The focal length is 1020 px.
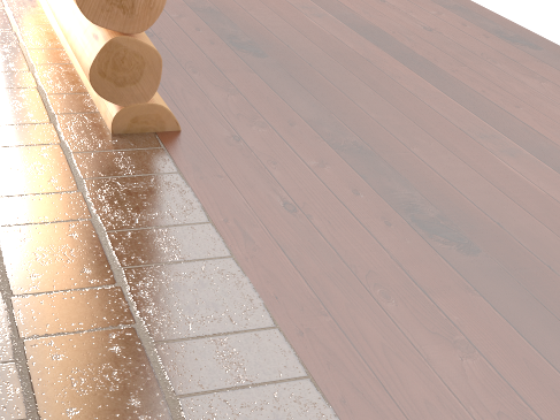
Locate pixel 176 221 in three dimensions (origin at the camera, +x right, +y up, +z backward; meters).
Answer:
(-0.40, -0.05, -4.01)

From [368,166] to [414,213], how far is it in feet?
1.72

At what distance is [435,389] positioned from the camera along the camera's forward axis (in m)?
3.03

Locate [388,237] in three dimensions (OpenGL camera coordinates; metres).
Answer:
(0.42, -0.11, -3.98)

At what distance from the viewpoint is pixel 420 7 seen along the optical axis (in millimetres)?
7654

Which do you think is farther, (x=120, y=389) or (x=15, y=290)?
(x=15, y=290)

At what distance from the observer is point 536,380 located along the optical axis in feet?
10.2

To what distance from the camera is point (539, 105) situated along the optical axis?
5.66 meters

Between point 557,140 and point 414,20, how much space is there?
2.41 metres

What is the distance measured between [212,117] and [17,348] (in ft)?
7.32

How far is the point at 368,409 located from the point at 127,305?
0.93 metres

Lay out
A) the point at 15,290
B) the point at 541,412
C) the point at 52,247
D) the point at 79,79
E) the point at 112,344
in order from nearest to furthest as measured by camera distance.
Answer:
the point at 541,412
the point at 112,344
the point at 15,290
the point at 52,247
the point at 79,79

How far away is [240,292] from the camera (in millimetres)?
3511

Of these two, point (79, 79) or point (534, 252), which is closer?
point (534, 252)

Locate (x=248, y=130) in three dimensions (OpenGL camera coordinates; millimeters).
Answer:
(-148, 383, -4995)

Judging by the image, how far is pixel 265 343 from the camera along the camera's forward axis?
3.22m

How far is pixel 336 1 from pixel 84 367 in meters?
5.10

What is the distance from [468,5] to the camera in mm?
7840

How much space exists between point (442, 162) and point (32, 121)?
194 cm

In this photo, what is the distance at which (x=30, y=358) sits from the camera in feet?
10.1

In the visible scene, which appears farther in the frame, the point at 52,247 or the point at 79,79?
the point at 79,79

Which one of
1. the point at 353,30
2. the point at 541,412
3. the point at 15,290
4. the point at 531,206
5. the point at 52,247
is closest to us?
the point at 541,412

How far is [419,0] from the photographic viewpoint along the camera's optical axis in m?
7.87
